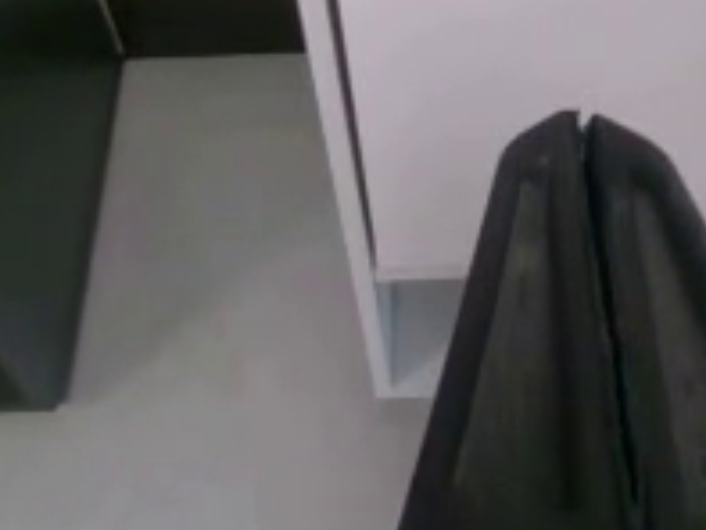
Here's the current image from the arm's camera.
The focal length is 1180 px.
Operator: the camera and point (x=180, y=209) more than 130 cm apart?
[a] Yes
[b] No
Robot: [b] No
Operator: How far off is point (x=292, y=316) from whoever took this picture?
[a] 30.6 cm
[b] 66.9 cm
[c] 14.0 cm
[d] 146.1 cm
Robot: [b] 66.9 cm
Operator: Find the distance between point (x=367, y=363) and point (x=299, y=356).
[a] 18.0 cm
[b] 3.8 cm
[c] 6.4 cm
[d] 10.7 cm
Robot: [b] 3.8 cm
